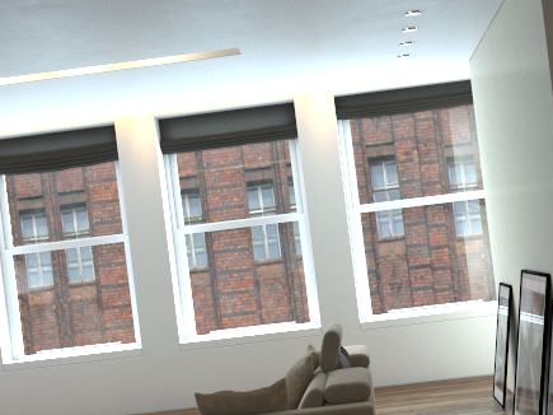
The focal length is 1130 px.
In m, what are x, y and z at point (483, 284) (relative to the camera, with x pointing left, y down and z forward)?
(-2.14, 0.79, 11.55)

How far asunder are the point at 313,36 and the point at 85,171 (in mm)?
4458

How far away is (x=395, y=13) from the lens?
774cm

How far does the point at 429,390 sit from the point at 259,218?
2557 millimetres

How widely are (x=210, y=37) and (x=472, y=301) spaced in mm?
4916

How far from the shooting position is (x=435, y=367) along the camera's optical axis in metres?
11.2

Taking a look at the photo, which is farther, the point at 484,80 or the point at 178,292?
the point at 178,292

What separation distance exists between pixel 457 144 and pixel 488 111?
2395 millimetres

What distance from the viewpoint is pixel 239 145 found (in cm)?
1176

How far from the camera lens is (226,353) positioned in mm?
11402

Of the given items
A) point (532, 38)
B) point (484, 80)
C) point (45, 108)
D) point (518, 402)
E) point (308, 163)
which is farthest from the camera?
point (308, 163)

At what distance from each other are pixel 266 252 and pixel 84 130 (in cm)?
229

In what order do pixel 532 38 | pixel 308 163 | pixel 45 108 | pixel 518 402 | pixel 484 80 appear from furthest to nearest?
pixel 308 163 > pixel 45 108 > pixel 484 80 > pixel 518 402 > pixel 532 38

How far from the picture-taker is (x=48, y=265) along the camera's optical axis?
11.9 metres

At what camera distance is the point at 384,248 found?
11.6 metres

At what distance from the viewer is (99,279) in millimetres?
11863

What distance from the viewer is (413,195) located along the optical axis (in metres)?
11.7

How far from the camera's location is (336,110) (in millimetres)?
11605

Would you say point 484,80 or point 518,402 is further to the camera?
point 484,80

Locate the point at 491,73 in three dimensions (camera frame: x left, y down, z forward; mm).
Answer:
(-1682, -1047, 8827)

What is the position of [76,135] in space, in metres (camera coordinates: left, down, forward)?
(2.08, -0.75, 11.88)

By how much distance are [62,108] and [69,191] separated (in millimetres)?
1814
